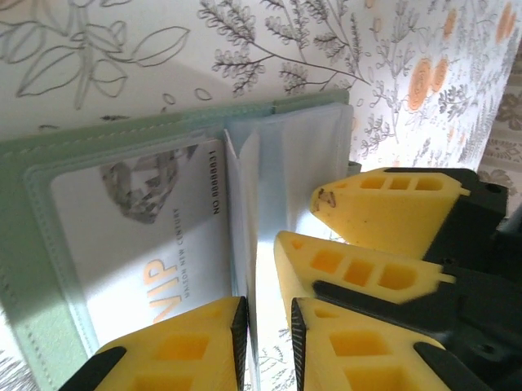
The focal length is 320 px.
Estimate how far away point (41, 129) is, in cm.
8.0
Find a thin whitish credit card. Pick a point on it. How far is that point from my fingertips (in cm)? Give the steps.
Where the fingertips would meet: pixel (269, 312), depth ≈ 9.4 cm
Thin whitish credit card: pixel (143, 219), depth ≈ 10.3 cm
Forward = object depth - fingertip depth = 10.3 - 9.4 = 0.9 cm
Right of the fingertips ≈ -4.1 cm
Down from the fingertips ≈ -2.7 cm
Total distance = sqrt(forward^2 + right^2 + down^2) = sqrt(0.9^2 + (-4.1)^2 + (-2.7)^2) = 5.0 cm
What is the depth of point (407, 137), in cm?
25.8
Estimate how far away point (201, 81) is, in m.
0.108
